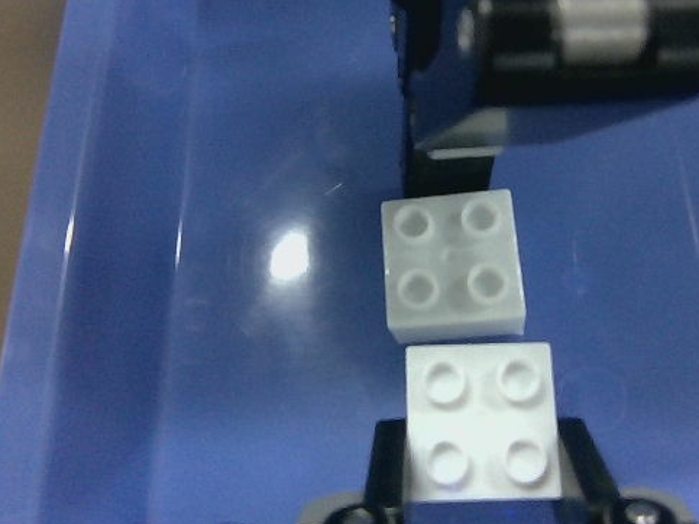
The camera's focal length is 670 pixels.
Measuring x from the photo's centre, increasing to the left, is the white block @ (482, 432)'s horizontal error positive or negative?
negative
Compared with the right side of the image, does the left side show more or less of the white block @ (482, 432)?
less
